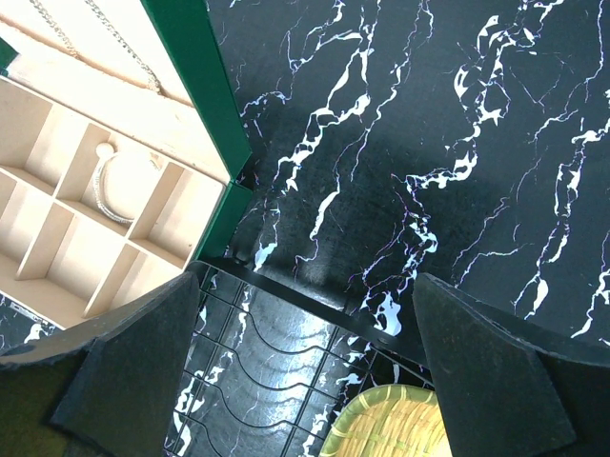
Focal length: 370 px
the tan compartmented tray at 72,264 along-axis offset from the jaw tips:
0.128 meters
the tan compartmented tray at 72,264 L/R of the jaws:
Left
